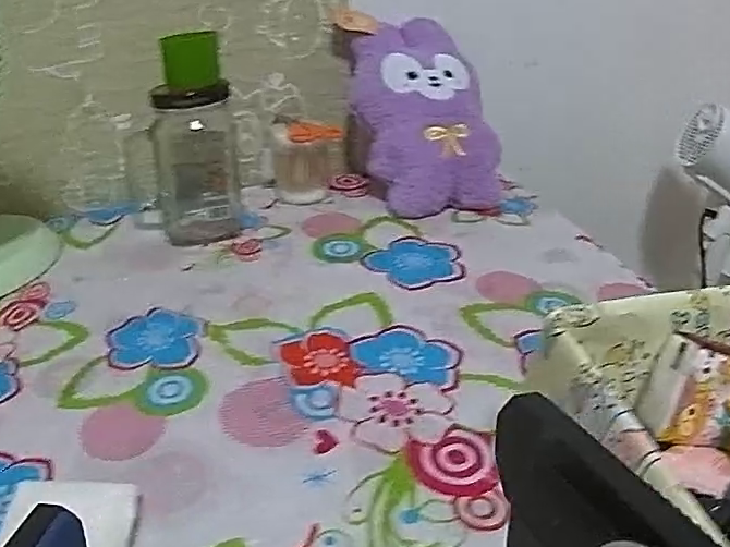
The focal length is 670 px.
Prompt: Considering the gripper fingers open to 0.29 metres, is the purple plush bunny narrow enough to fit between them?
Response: Yes.

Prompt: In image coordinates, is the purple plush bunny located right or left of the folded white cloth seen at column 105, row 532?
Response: Right.

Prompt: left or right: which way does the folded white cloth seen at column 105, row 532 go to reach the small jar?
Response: Right.

